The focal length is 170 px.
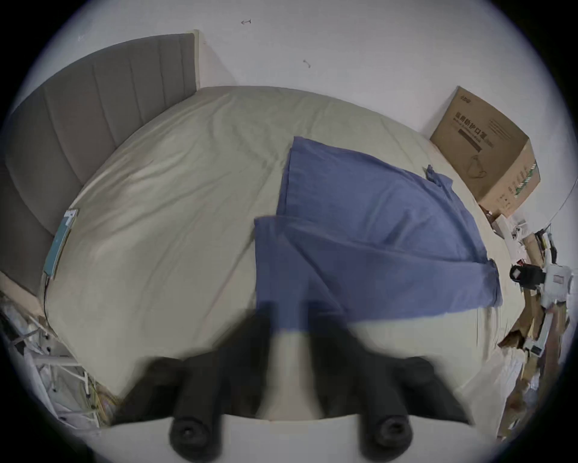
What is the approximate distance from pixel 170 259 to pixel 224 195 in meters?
0.123

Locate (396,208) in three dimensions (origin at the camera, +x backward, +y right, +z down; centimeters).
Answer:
(-29.6, 21.2, -4.7)

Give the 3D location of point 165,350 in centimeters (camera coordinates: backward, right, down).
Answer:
(-12.5, -13.5, 13.0)

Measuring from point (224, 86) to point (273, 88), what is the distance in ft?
0.891

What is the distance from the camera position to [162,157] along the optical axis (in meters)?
0.282

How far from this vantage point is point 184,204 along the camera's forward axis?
0.227 meters

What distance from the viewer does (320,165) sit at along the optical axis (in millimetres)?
322

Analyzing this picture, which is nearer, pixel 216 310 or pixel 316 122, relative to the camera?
pixel 216 310

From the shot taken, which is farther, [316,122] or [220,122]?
[316,122]

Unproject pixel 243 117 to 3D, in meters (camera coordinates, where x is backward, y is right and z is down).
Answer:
(-0.409, -0.131, -0.328)

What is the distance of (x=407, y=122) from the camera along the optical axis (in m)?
0.770

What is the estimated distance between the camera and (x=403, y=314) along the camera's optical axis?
0.616 feet

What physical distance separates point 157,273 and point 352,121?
0.717 meters

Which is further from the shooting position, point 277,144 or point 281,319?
point 277,144

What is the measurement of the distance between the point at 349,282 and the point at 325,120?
0.514 meters

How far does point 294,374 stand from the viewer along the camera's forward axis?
13.8 cm

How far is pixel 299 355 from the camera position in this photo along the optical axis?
0.150 metres

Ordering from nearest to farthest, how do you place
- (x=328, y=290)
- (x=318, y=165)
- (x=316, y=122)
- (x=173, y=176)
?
(x=328, y=290)
(x=173, y=176)
(x=318, y=165)
(x=316, y=122)

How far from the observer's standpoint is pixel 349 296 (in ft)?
0.630

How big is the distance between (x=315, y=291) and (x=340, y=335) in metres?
0.121

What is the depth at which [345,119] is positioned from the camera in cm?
52.5

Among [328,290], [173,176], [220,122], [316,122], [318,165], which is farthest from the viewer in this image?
[316,122]

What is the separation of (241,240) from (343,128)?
19.07 inches
